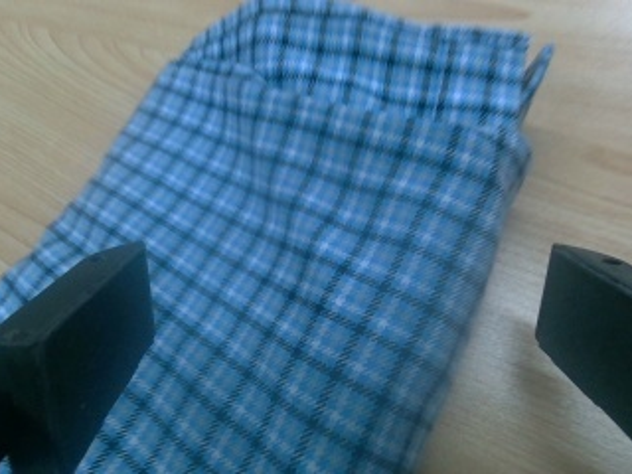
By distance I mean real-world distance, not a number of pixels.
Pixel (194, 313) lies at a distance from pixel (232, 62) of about 8.4 cm.
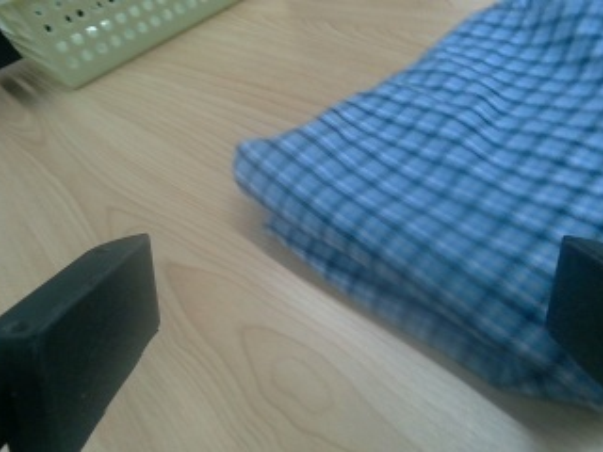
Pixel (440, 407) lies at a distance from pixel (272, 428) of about 5.1 cm.
